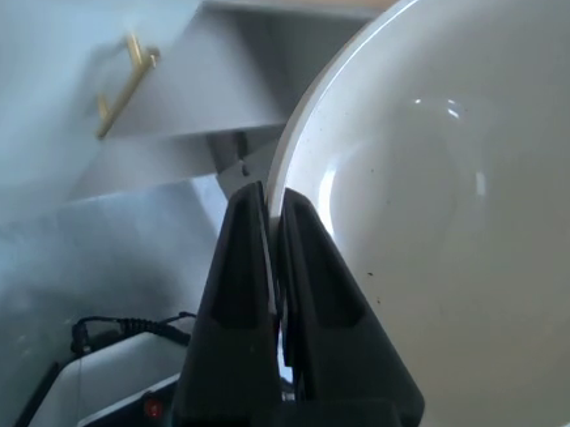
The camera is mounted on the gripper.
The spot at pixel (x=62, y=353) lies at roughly 32.6 inches from the camera.
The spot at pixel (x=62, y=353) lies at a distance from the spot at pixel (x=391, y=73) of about 36.0 inches.
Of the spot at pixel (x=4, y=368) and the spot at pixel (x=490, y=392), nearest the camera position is the spot at pixel (x=490, y=392).
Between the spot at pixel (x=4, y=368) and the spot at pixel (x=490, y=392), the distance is 35.2 inches.
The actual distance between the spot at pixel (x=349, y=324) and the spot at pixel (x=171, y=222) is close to 38.6 inches.
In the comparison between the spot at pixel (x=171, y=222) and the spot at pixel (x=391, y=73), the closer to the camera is the spot at pixel (x=391, y=73).
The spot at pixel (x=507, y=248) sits 6.8 inches from the camera.
